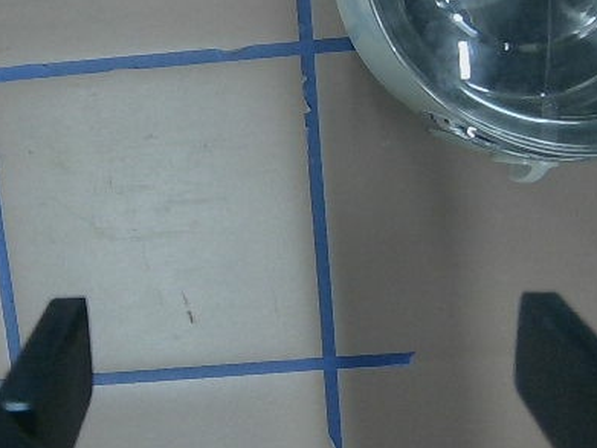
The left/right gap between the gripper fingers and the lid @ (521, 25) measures 0.154 meters right.
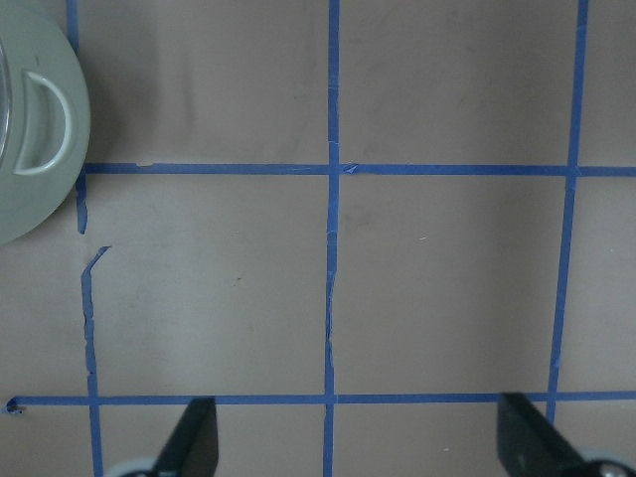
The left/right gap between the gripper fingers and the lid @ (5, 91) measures 0.222 meters left.
